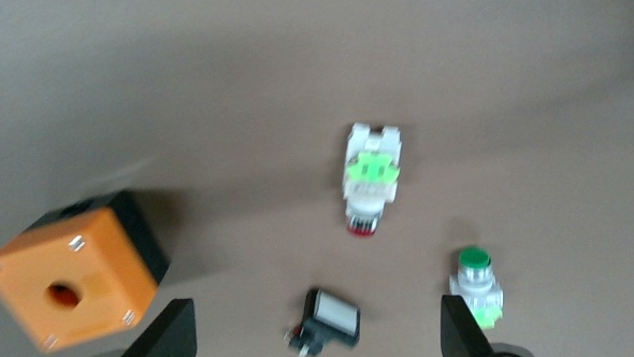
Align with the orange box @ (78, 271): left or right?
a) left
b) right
a) left
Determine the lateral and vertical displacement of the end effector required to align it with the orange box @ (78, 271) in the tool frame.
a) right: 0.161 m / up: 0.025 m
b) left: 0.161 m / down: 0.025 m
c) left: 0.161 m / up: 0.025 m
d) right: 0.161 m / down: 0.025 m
b) left: 0.161 m / down: 0.025 m
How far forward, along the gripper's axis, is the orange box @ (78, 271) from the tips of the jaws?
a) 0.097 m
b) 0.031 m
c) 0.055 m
a) 0.097 m
